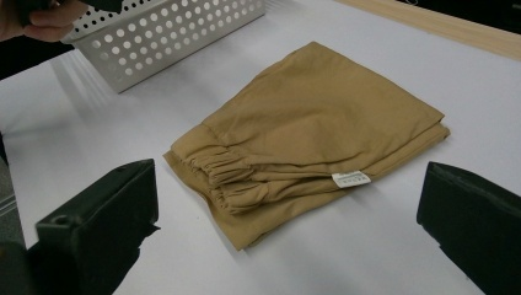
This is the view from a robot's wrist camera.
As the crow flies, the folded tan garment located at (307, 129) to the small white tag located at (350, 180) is 6.3 cm.
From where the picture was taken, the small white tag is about 21.0 cm away.
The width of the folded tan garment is 21.9 cm.
